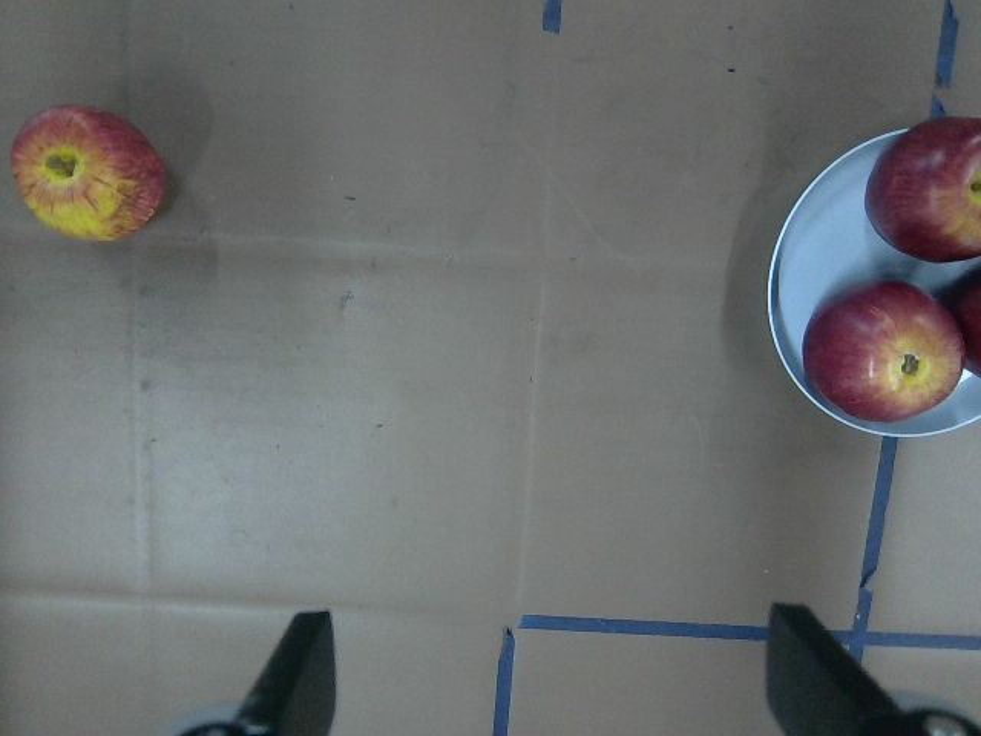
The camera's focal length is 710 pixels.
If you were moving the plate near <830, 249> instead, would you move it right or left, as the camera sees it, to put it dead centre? left
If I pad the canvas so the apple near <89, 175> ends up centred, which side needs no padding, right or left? right
